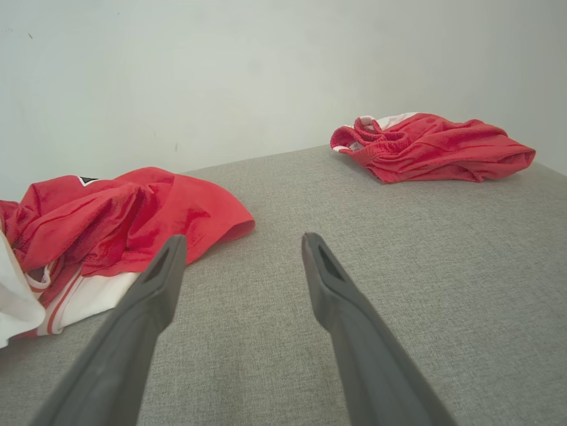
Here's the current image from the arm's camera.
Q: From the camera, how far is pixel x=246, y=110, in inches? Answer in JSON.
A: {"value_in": 23.5}
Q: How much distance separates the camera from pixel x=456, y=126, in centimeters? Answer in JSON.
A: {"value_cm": 34.3}
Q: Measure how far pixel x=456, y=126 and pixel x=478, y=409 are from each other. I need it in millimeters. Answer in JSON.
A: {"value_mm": 294}
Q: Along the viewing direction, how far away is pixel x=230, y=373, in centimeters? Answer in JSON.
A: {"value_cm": 15.9}
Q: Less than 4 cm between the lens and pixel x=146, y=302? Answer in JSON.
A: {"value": false}
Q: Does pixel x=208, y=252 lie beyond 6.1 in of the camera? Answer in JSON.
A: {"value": true}
